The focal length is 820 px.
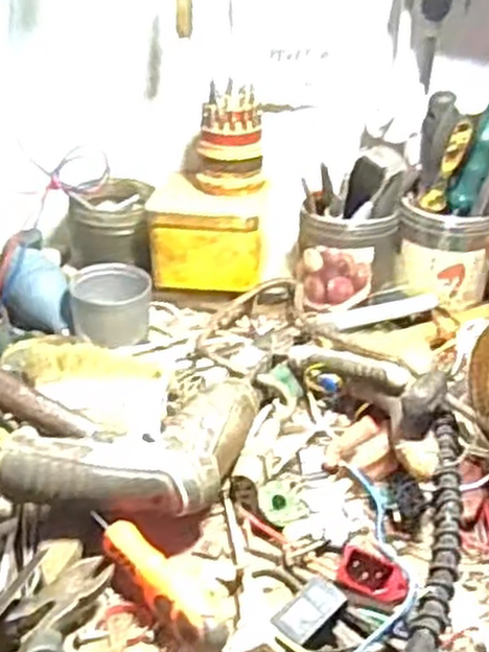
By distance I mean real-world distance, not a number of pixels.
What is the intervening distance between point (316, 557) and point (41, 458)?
0.170 m

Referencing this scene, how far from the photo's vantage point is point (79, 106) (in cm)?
77.3

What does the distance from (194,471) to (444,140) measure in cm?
34.9

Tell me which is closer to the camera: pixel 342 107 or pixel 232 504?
pixel 232 504

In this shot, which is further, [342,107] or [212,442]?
[342,107]

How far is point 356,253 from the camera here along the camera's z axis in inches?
27.41

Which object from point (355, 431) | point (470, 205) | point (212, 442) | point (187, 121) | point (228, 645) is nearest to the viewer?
point (228, 645)

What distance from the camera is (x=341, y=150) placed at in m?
0.742

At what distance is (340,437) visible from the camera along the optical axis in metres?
0.566

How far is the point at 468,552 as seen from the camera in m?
0.483

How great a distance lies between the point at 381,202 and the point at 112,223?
0.236m

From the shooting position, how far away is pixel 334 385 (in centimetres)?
61.9

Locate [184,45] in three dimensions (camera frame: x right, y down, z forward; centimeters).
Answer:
(-5.1, -23.2, 71.8)

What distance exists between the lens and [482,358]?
0.561 m

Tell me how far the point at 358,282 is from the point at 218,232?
0.124 m

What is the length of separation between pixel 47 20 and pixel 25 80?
59 millimetres

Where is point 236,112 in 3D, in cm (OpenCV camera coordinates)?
(-0.7, -17.3, 69.9)

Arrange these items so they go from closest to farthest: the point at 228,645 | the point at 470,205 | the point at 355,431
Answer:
the point at 228,645
the point at 355,431
the point at 470,205

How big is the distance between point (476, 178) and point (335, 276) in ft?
0.438

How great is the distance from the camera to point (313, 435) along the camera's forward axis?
569 millimetres

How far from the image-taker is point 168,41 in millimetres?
716

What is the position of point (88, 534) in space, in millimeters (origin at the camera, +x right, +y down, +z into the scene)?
(-92, 122, 469)

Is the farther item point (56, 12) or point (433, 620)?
point (56, 12)
